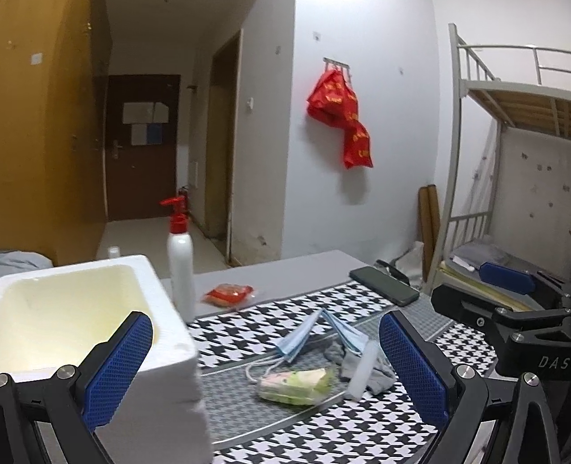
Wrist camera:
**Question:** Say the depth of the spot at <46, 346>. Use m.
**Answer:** Around 0.194 m.

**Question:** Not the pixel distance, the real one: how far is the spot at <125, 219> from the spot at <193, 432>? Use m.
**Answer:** Around 3.940 m.

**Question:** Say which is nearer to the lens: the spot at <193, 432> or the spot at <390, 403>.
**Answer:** The spot at <193, 432>.

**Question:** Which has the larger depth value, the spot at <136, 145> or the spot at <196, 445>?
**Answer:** The spot at <136, 145>.

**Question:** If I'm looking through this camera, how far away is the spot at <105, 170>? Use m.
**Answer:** Around 3.076 m.

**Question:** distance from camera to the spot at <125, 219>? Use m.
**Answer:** Around 3.421 m.

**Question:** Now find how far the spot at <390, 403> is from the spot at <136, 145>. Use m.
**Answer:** Around 3.894 m.

